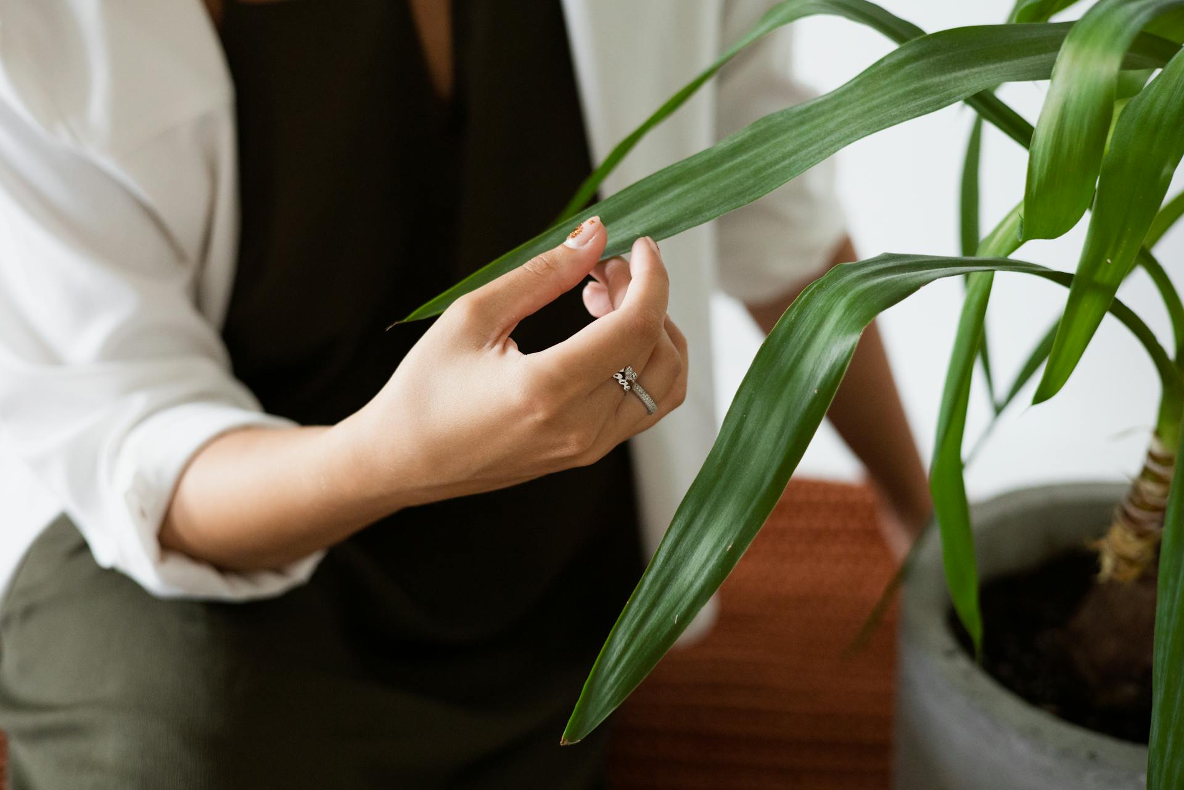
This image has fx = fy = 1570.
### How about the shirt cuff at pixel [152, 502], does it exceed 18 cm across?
no

